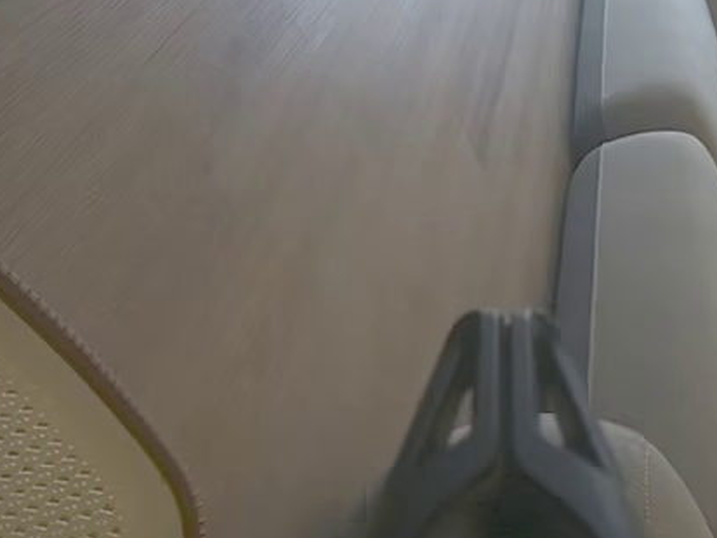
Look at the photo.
In this image, the depth of point x=304, y=464 is roughly 844 mm.
The distance from point x=304, y=464 to point x=202, y=389 is 150 mm.
The z-distance from the camera to point x=360, y=276 is 998 mm.
